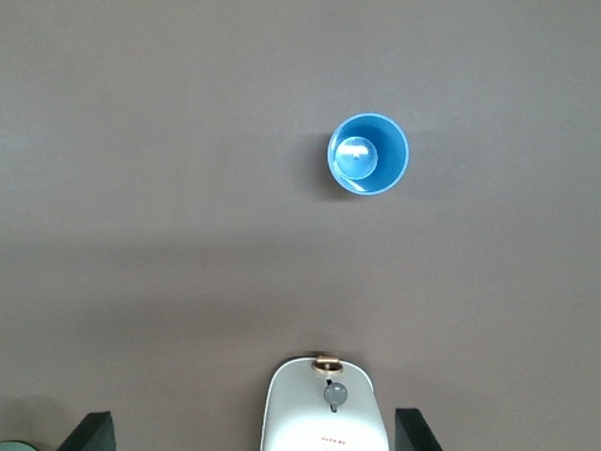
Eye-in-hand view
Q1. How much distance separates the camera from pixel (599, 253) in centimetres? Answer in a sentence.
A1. Pixel (599, 253) is at a depth of 60.8cm.

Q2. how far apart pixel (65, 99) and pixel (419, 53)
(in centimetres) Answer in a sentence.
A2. Pixel (65, 99) and pixel (419, 53) are 43.7cm apart.

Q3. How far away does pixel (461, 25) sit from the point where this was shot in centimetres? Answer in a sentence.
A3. Pixel (461, 25) sits 57.9cm from the camera.

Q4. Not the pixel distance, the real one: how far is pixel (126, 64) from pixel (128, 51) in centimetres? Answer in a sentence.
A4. The Euclidean distance from pixel (126, 64) to pixel (128, 51) measures 1.6cm.

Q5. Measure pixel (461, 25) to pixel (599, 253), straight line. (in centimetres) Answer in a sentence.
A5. The real-world distance between pixel (461, 25) and pixel (599, 253) is approximately 33.2cm.

